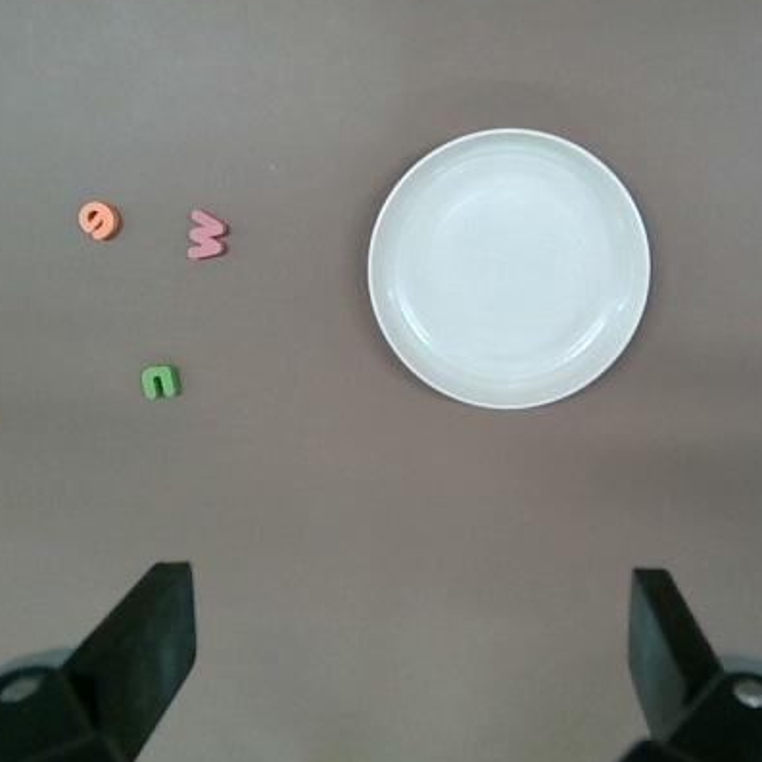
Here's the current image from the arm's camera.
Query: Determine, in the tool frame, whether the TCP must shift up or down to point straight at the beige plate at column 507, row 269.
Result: Up
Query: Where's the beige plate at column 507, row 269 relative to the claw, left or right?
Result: Right
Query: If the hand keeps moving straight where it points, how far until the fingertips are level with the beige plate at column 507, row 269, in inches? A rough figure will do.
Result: ~15 inches
